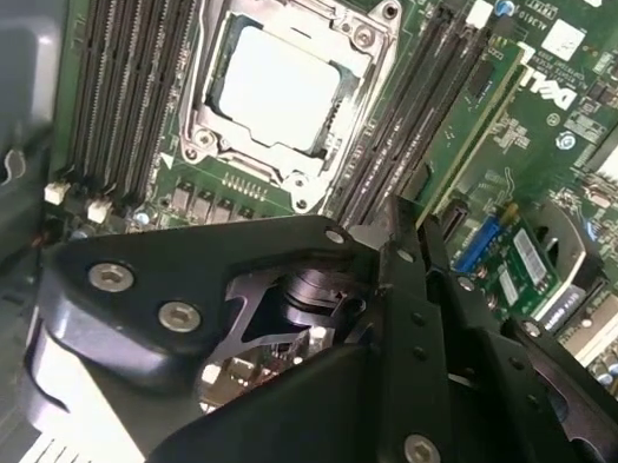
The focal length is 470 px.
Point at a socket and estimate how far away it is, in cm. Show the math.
Pixel: (281, 88)
Endpoints: (188, 69), (371, 111)
Apparent size = sqrt((371 - 188)^2 + (111 - 69)^2) = 188 px
True size: about 7.9 cm
Distance from the camera = focal length * true size / apparent size = 470 * 7.9 / 188 = 19.8 cm
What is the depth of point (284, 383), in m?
0.076
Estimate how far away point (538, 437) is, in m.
0.077
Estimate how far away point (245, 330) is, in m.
0.103
